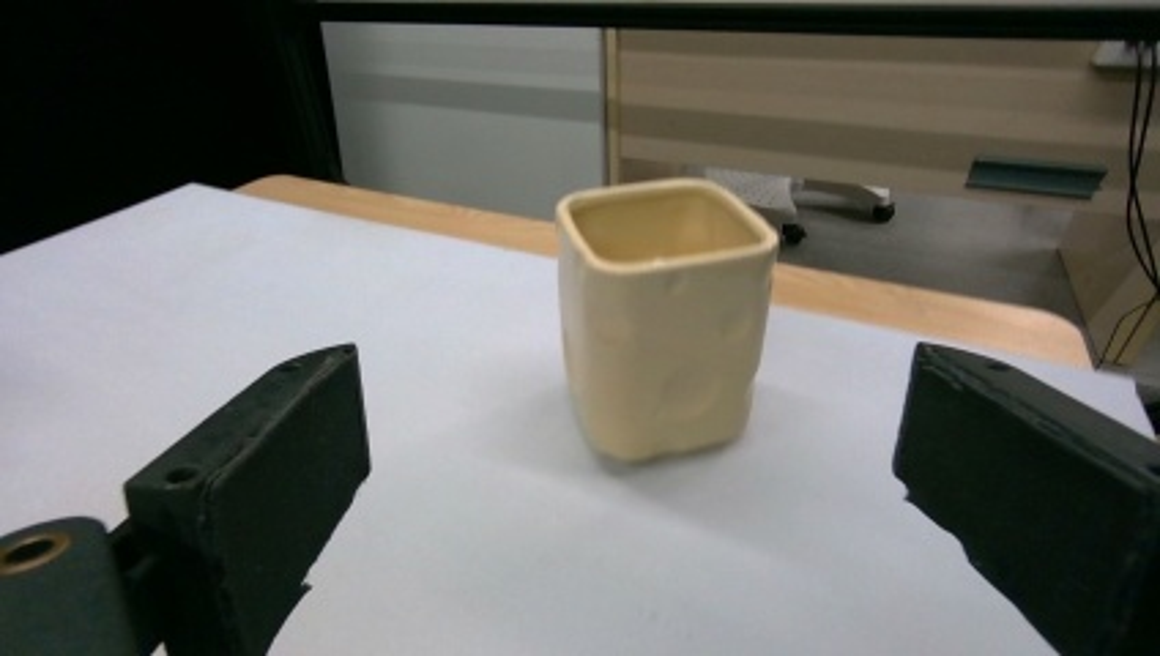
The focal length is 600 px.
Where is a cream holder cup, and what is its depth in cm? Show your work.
Pixel: (666, 244)
Edges: (667, 181), (667, 452)
Span in the image = 452 − 181 = 271 px
Actual span ≈ 12.9 cm
Distance from the camera = focal length × actual span ÷ span in the image = 600 × 12.9 ÷ 271 = 28.6 cm
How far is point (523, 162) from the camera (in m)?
1.634
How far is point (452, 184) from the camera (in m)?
1.775
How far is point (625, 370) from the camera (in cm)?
24.6
